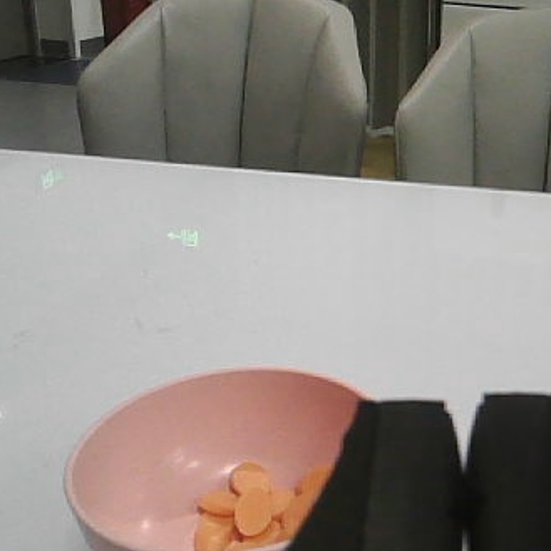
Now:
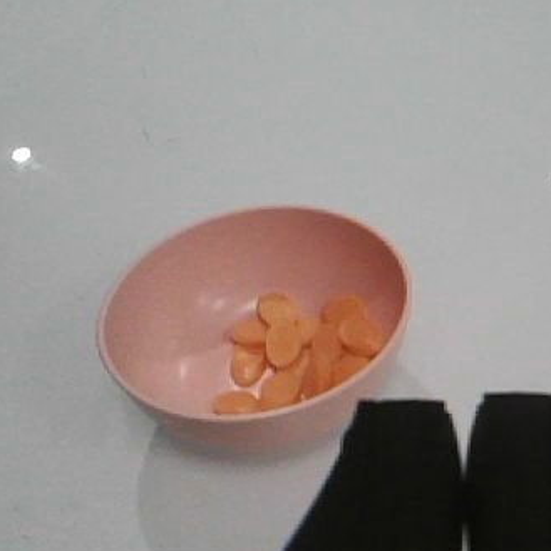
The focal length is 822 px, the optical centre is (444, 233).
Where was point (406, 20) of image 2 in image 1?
[399, 242]
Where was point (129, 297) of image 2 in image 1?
[99, 449]
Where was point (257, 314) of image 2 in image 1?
[229, 483]
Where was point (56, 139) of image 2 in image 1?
[46, 324]
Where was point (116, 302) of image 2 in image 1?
[85, 450]
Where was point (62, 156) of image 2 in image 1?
[50, 338]
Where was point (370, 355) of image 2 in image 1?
hidden
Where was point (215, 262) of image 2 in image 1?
[193, 424]
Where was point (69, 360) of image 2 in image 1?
[20, 526]
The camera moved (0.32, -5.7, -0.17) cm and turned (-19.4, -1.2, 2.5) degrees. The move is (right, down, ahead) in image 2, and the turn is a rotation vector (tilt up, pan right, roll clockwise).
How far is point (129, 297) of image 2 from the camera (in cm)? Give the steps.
In image 1: (99, 449)
Lens distortion: small
With the camera's turn undone = (99, 449) rotated by (19.4, 1.2, -2.5) degrees = (133, 179)
Disparity in y = 179 - 297 = -118 px
Pixels from centre = 179 - 233 = -54 px
Depth = (focal length × move down - pixels from centre × move ahead) / disparity = (822 × (-5.7) - (-54) × (-0.17)) / (-118) = (-4685.4 - 9.18) / (-118) = -4694.58 / (-118) = 39.8 cm
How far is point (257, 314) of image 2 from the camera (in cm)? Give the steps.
In image 1: (229, 483)
Lens distortion: small
With the camera's turn undone = (229, 483) rotated by (19.4, 1.2, -2.5) degrees = (261, 205)
Disparity in y = 205 - 314 = -109 px
Pixels from centre = 205 - 233 = -28 px
Depth = (focal length × move down - pixels from centre × move ahead) / disparity = (822 × (-5.7) - (-28) × (-0.17)) / (-109) = (-4685.4 - 4.76) / (-109) = -4690.16 / (-109) = 43.0 cm
